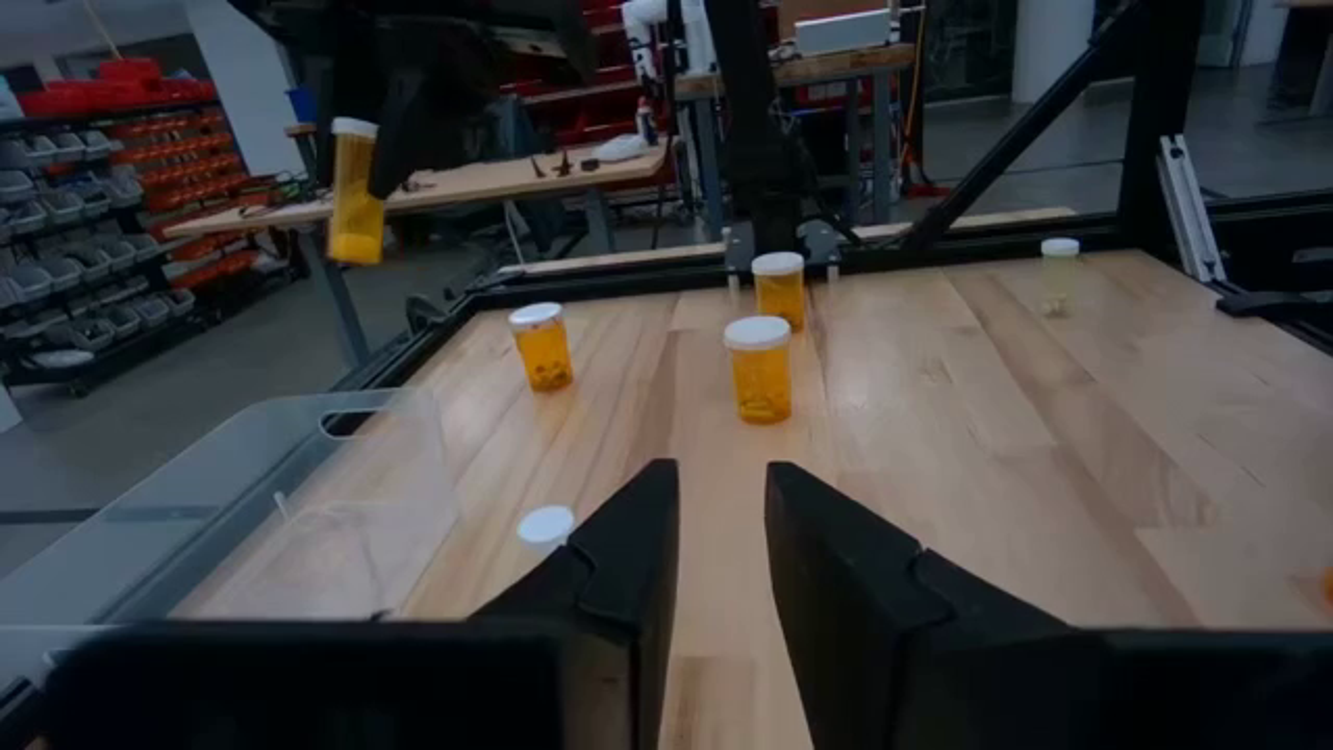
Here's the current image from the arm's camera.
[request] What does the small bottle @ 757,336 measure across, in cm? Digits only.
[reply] 3.7
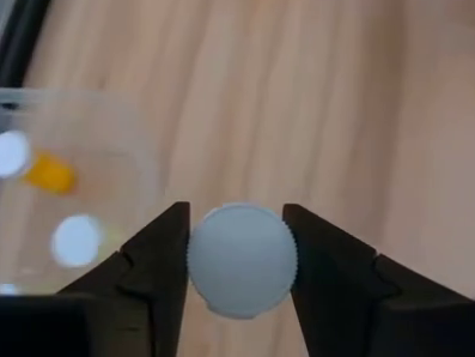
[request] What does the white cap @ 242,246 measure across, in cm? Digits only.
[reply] 2.5
